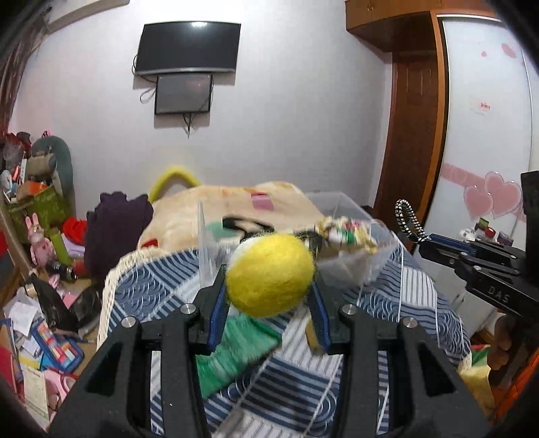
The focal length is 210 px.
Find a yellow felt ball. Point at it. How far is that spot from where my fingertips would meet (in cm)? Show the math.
Where the fingertips would meet: pixel (269, 272), depth ≈ 13.1 cm
Yellow felt ball: pixel (270, 271), depth ≈ 9.4 cm
Ahead = object depth − fingertip depth = 9.4 − 13.1 = -3.7 cm
Right of the fingertips ≈ 0.0 cm
Down from the fingertips ≈ -1.0 cm
Total distance = √(ahead² + right² + down²) = √((-3.7)² + 0.0² + (-1.0)²) = 3.8 cm
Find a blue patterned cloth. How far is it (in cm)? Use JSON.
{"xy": [287, 396], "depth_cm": 15.1}
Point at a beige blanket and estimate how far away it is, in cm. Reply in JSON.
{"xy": [175, 222], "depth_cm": 61.8}
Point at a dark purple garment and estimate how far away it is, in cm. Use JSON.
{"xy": [117, 224], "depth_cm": 58.2}
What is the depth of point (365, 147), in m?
2.023
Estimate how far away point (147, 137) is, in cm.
122.5
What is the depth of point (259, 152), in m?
1.620
